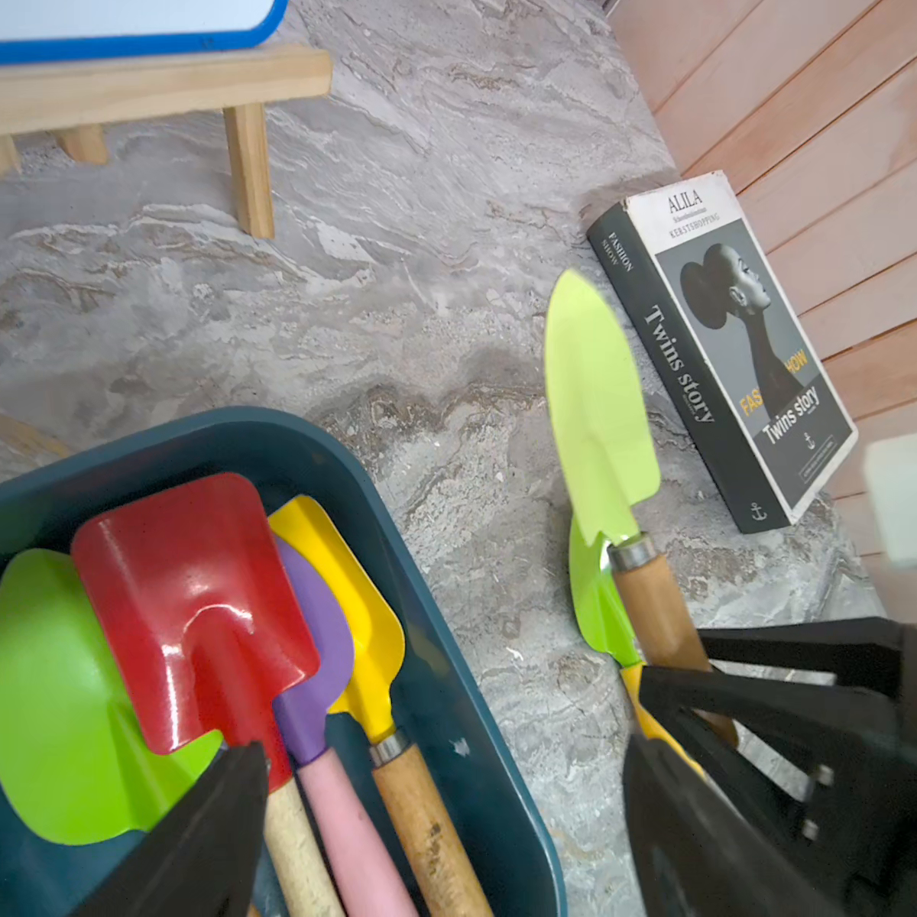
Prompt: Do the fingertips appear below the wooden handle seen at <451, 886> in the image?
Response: no

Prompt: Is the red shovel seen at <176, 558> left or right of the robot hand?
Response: left

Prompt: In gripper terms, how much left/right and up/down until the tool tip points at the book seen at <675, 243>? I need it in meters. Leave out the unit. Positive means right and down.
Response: (+0.19, -0.05)

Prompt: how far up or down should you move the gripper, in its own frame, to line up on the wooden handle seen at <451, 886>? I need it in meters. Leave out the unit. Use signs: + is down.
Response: +0.14

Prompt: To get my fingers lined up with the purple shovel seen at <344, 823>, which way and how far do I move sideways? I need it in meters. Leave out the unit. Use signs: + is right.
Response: -0.04

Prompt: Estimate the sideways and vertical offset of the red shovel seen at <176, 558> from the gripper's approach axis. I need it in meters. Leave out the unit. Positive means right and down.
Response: (-0.10, +0.03)

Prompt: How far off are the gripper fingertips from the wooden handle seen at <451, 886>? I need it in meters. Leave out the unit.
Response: 0.15

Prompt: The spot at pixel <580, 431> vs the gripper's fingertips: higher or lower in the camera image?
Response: higher

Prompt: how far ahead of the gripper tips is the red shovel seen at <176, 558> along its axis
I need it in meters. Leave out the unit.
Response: 0.10

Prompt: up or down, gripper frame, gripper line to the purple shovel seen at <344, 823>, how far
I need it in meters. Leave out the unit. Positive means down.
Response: +0.13

